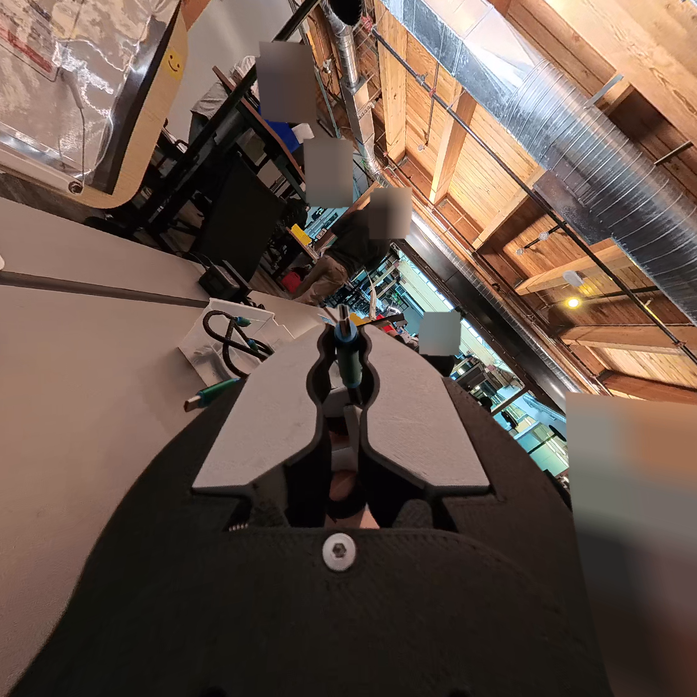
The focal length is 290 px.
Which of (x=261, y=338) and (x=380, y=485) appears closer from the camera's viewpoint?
(x=380, y=485)

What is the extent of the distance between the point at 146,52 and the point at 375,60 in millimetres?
5761

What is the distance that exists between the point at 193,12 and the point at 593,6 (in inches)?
99.48

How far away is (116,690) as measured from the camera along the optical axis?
3.7cm

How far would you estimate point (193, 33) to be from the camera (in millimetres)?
3688

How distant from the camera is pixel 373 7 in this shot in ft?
10.384

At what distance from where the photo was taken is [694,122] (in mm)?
1583

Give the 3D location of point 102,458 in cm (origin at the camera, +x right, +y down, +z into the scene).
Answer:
(-23.0, 10.3, 27.4)

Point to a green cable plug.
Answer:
(349,364)

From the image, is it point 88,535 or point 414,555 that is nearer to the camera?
point 414,555

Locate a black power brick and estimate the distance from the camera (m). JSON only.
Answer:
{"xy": [222, 280], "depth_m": 0.699}

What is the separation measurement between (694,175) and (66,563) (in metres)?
3.879

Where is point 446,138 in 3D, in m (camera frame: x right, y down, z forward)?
(1.301, -2.788, 3.876)

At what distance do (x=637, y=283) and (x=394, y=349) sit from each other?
5.076m

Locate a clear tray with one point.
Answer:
(200, 347)

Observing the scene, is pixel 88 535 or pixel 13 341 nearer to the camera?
pixel 88 535

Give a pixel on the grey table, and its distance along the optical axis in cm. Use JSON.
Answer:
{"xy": [75, 376], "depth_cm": 30.8}

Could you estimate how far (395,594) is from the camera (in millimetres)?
45

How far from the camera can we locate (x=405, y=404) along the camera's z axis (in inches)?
3.34

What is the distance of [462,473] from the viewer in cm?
6.6

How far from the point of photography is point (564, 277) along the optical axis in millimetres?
3867
